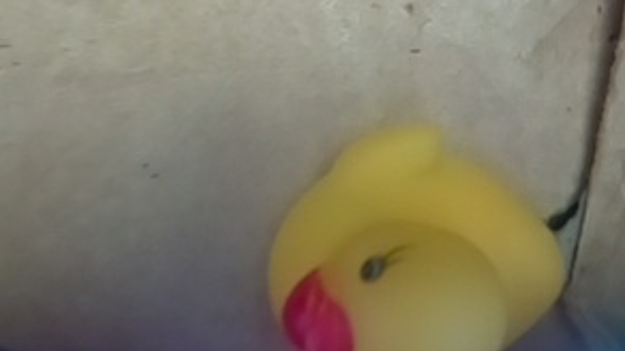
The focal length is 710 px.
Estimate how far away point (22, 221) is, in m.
0.09
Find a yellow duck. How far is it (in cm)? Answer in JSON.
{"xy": [412, 268], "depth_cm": 6.8}
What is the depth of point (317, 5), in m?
0.09
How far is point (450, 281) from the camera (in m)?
0.07
